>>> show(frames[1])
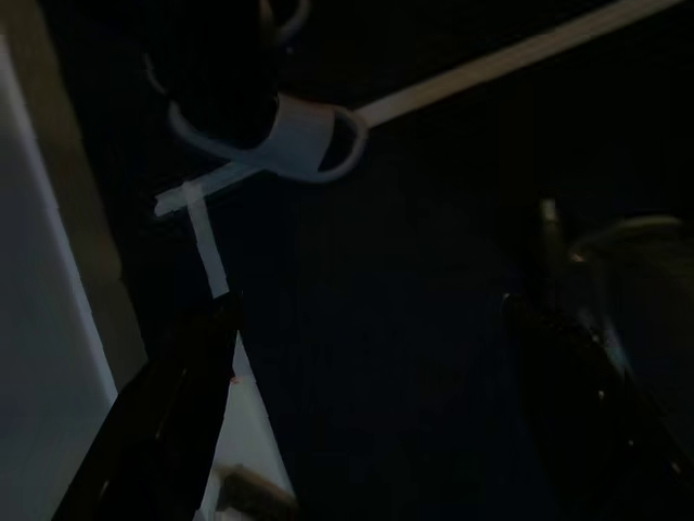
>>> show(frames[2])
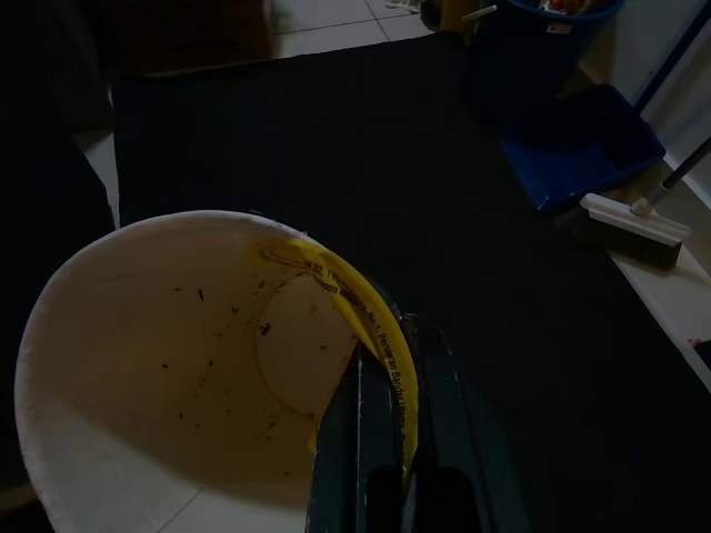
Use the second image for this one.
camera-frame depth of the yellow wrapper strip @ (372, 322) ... 7.4 centimetres
